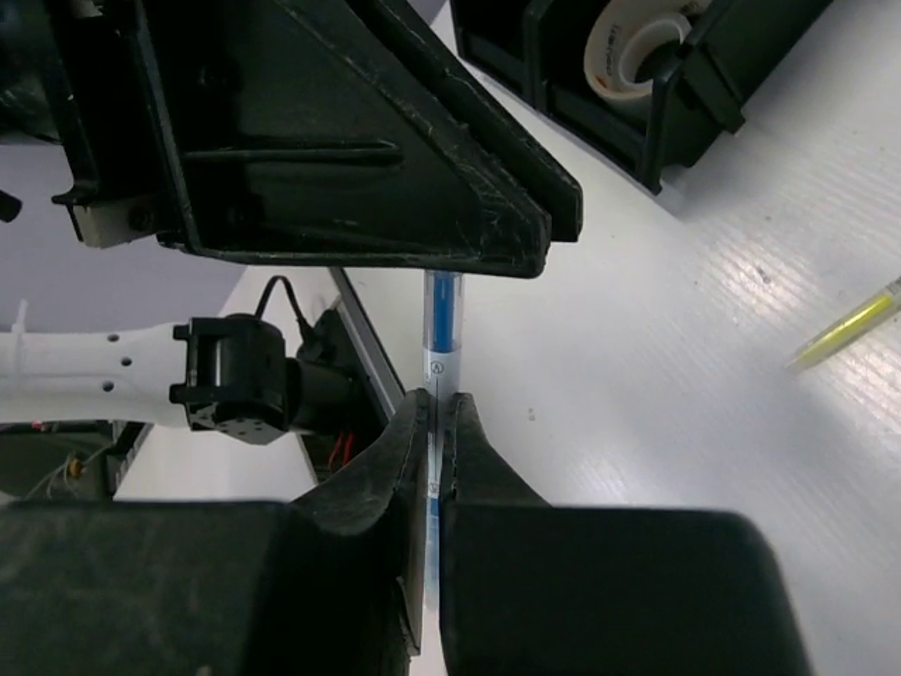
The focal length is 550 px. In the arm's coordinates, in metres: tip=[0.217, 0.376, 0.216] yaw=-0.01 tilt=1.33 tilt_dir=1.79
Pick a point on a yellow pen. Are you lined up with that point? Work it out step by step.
Yellow pen: pixel (867, 316)
Spot straight below the gripper: (713, 470)
Error right in the image ≈ 0.080 m
Error up in the image ≈ 0.061 m
Image right, in the arm's axes = (cos(yaw), sin(yaw)) = (cos(-0.01), sin(-0.01)) = (1.000, -0.010)
Image up, in the arm's axes = (-sin(yaw), cos(yaw)) = (0.010, 1.000)
Move = error right × image right + error up × image up = 0.080 × (1.000, -0.010) + 0.061 × (0.010, 1.000) = (0.081, 0.060) m
New position = tip + move = (0.217, 0.376) + (0.081, 0.060) = (0.298, 0.436) m
Distance to move = √(0.081² + 0.060²) = 0.101 m
Lined up (within 0.02 m)? 0.101 ≥ 0.02, so no
